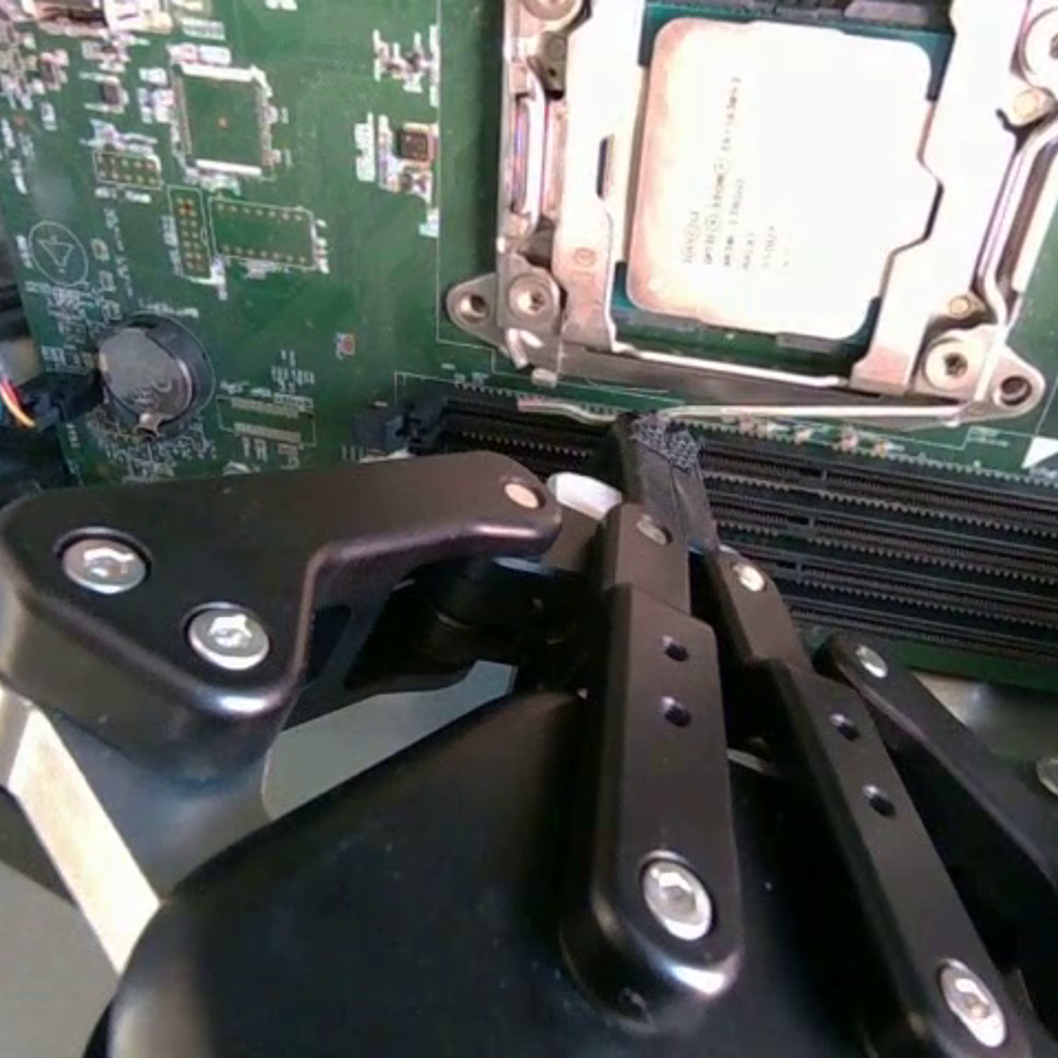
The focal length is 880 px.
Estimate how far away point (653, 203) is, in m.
0.134
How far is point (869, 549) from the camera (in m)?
0.164
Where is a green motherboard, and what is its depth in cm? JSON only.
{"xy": [272, 221], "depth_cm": 15.7}
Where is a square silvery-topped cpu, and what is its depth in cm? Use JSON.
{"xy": [779, 177], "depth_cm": 12.9}
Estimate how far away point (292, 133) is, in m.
0.148
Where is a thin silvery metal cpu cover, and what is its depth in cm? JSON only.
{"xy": [977, 221], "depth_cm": 12.8}
